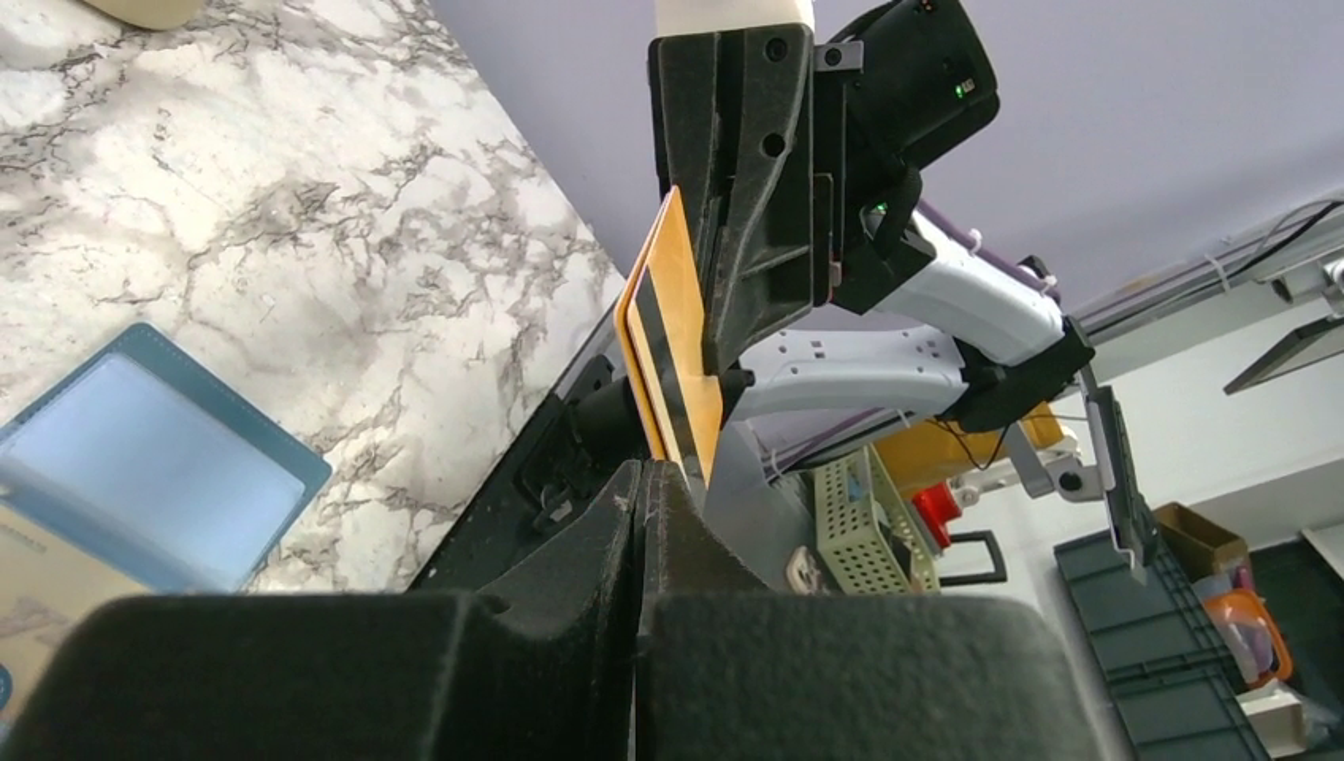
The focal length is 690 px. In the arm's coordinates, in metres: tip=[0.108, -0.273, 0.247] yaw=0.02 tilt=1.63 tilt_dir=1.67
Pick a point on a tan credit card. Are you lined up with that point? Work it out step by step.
Tan credit card: at (57, 582)
Where the gripper would land if lowered straight down: (127, 725)
Error right in the image ≈ -0.046 m
Error up in the image ≈ 0.033 m
Image right, in the arm's axes = (cos(yaw), sin(yaw)) = (cos(0.02), sin(0.02)) = (1.000, 0.020)
Image up, in the arm's axes = (-sin(yaw), cos(yaw)) = (-0.020, 1.000)
Move = error right × image right + error up × image up = -0.046 × (1.000, 0.020) + 0.033 × (-0.020, 1.000) = (-0.047, 0.032) m
New position = tip + move = (0.108, -0.273) + (-0.047, 0.032) = (0.061, -0.241) m
Distance to move = √((-0.047)² + 0.032²) = 0.057 m
Lined up (within 0.02 m)? 0.057 ≥ 0.02, so no
